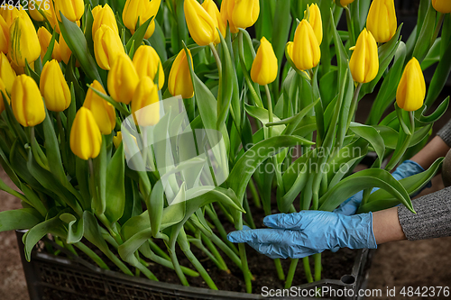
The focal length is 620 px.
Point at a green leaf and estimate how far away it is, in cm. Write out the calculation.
Position in the image: (225, 84)
Endpoints: (219, 129), (220, 31)
Size in the image = sqrt((220 - 219)^2 + (129 - 31)^2) = 98 px
Real size ≈ 11.9 cm
Distance = focal length * real size / size in the image = 620 * 11.9 / 98 = 75.3 cm
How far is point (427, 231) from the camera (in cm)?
93.1
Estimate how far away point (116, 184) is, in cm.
78.8
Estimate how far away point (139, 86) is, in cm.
66.2
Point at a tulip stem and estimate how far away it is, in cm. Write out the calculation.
Position in the image: (269, 110)
Endpoints: (267, 85), (271, 136)
Size in the image = sqrt((271 - 267)^2 + (136 - 85)^2) = 51 px
Real size ≈ 6.9 cm
Distance = focal length * real size / size in the image = 620 * 6.9 / 51 = 83.9 cm
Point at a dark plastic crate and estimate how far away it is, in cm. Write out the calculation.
Position in the image: (143, 288)
Endpoints: (27, 280), (365, 283)
Size in the image = sqrt((365 - 27)^2 + (283 - 280)^2) = 338 px
Real size ≈ 55.4 cm
Distance = focal length * real size / size in the image = 620 * 55.4 / 338 = 101.6 cm
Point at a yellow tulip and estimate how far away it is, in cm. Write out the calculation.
Position in the image: (364, 59)
Endpoints: (363, 82), (365, 28)
Size in the image = sqrt((365 - 363)^2 + (82 - 28)^2) = 54 px
Real size ≈ 6.4 cm
Distance = focal length * real size / size in the image = 620 * 6.4 / 54 = 73.5 cm
